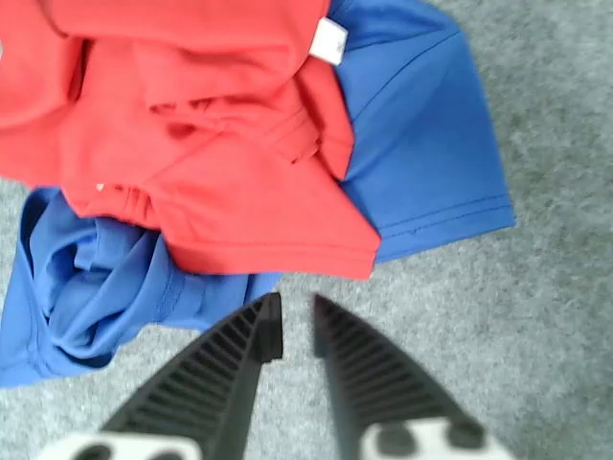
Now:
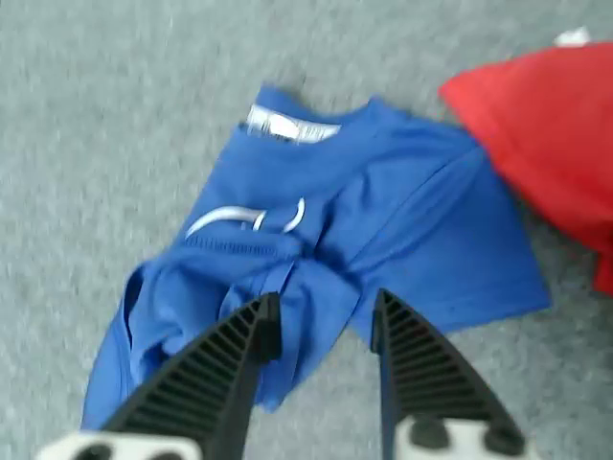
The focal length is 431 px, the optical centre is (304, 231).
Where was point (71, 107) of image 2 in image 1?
out of view
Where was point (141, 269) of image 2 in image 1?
[41, 193]
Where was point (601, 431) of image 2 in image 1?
[545, 344]
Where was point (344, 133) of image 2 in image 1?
hidden
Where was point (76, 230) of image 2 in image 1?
out of view
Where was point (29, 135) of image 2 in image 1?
out of view
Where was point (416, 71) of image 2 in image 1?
out of view
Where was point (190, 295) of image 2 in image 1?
[107, 236]
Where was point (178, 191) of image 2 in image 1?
hidden
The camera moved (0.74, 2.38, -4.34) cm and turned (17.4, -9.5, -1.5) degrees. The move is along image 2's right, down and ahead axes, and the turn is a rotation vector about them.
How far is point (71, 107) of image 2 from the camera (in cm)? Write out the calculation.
In image 1: out of view, so can't triangulate
Estimated depth ≈ 36.4 cm
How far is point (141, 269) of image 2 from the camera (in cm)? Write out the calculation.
In image 1: (41, 193)
Lens distortion: small
Corrected for the turn = (41, 193) rotated by (-17.4, 9.5, 1.5) degrees = (127, 318)
Disparity in y = 318 - 269 = 49 px
Pixels from centre = 318 - 231 = 87 px
Depth = (focal length * move down - pixels from centre * move ahead) / disparity = (431 * 2.38 - 87 * (-4.34)) / 49 = (1025.78 - (-377.58)) / 49 = 1403.36 / 49 = 28.6 cm
